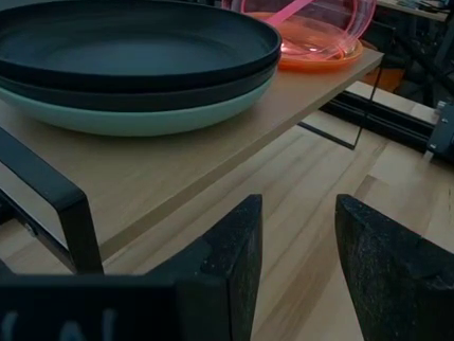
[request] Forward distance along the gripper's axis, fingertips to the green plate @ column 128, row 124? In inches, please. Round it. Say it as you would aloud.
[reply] Three inches
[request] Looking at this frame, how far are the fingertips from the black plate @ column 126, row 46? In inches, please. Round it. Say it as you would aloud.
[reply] Ten inches
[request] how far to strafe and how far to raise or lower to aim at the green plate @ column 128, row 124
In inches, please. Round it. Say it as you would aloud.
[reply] Left: three inches; up: zero inches
